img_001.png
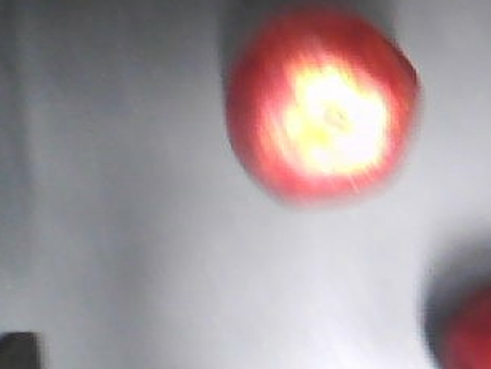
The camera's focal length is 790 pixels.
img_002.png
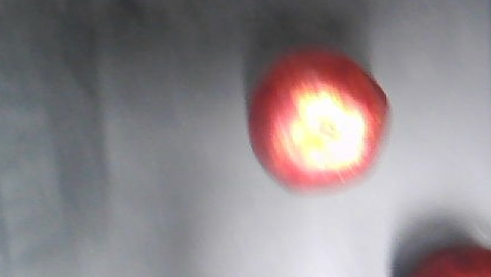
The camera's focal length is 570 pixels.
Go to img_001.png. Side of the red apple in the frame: right.
